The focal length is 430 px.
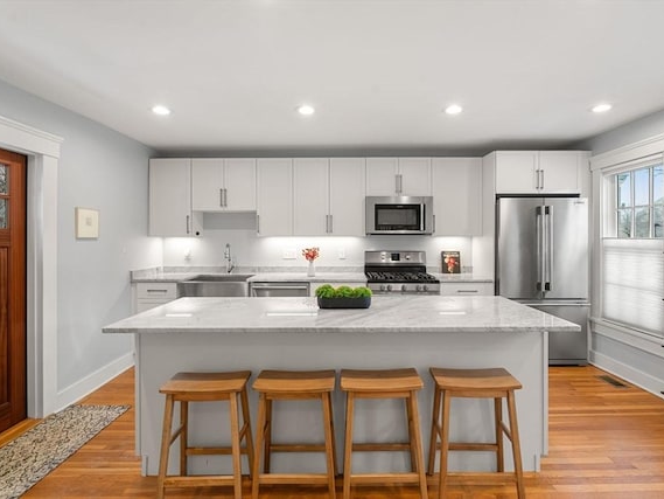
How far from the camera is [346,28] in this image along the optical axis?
89.2 inches

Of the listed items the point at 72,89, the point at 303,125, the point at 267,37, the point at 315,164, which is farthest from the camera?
the point at 315,164

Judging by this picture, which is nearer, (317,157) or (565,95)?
(565,95)

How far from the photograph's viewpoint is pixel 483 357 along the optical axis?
2468 mm

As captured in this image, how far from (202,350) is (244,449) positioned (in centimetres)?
59

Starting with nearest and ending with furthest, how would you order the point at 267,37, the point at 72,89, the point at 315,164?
the point at 267,37 → the point at 72,89 → the point at 315,164

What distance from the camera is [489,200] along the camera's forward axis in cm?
485

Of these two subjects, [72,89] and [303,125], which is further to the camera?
[303,125]

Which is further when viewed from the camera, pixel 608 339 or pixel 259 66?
pixel 608 339

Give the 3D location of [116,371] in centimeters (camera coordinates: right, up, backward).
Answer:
(-215, -121, -440)

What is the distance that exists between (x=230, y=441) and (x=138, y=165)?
3.54 meters

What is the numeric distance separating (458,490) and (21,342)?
3221 mm

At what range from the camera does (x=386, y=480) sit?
6.94 feet

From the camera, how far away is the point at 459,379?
2.23m

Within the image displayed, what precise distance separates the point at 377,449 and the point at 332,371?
500mm

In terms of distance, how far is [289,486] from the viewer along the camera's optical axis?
241cm

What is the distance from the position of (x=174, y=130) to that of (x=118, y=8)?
237 cm

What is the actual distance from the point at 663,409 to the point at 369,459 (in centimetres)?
263

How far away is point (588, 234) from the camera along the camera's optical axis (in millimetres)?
4628

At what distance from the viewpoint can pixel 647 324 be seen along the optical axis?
396 cm

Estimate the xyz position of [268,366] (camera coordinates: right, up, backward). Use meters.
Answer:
(-0.36, -0.66, -2.47)

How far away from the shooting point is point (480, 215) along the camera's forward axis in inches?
200

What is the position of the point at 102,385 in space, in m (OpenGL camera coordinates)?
(-2.14, -1.26, -4.12)
